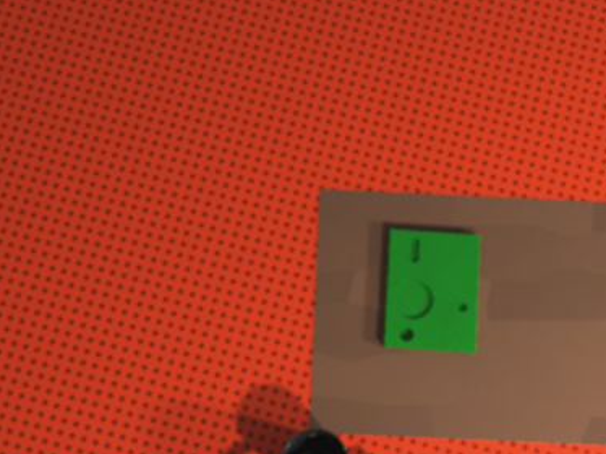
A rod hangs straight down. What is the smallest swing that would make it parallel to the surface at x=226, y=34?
90 deg
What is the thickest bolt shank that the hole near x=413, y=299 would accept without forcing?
4.4 cm
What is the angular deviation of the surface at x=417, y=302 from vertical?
90 deg
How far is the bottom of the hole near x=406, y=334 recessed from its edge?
0.8 cm
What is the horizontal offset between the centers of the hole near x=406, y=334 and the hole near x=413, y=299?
4.1 cm
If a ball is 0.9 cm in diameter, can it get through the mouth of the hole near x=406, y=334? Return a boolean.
true
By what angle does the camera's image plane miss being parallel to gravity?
73 deg
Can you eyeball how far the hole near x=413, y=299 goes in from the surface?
0.4 cm
